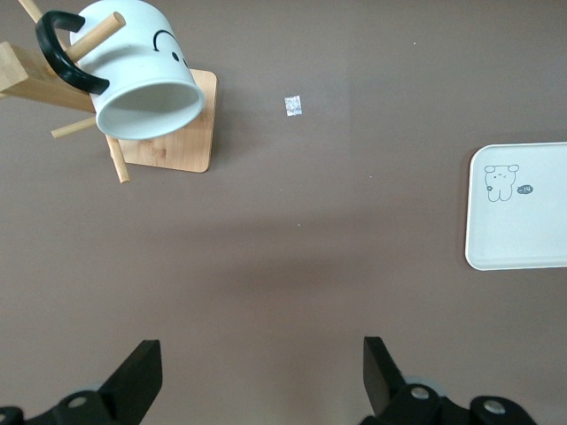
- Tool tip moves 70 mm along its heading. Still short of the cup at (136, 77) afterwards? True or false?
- true
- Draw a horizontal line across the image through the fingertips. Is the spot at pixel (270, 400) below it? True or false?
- true
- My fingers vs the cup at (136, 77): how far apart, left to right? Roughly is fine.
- left: 107 mm
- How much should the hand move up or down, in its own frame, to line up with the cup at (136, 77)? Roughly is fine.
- up: 162 mm
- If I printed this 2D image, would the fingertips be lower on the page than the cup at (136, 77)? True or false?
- true
